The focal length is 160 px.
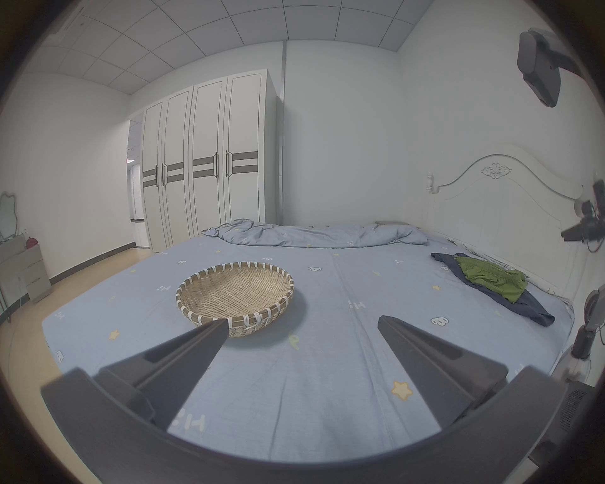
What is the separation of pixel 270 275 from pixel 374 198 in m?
1.744

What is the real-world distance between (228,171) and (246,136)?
0.345 meters

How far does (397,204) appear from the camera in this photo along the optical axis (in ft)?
5.929

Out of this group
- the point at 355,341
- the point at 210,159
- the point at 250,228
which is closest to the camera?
the point at 355,341

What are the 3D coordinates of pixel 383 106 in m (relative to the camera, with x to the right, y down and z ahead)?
(0.965, -1.612, 1.462)

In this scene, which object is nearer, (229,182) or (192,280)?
(192,280)

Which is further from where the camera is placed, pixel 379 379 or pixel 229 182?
pixel 229 182

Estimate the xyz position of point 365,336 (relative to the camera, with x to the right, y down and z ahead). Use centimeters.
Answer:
(13.3, 20.1, 30.5)

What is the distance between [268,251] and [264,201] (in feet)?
2.378

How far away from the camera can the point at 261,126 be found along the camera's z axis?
1188 millimetres

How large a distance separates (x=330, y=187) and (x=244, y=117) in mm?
1137

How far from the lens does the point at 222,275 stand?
0.462 metres

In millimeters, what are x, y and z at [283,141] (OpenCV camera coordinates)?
(-213, -1132, 1665)

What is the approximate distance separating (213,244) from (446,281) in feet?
3.825

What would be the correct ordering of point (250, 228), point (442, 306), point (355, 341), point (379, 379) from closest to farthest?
point (379, 379) → point (355, 341) → point (442, 306) → point (250, 228)

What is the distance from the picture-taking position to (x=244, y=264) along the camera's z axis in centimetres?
49.0

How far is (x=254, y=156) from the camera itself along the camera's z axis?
4.157 ft

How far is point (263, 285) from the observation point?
46.6 cm

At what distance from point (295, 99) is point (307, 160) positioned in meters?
0.769

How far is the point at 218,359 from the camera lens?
0.787 feet

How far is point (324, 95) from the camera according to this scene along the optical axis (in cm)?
147.7

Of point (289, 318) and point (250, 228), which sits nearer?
point (289, 318)

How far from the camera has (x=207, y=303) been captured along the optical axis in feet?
1.216
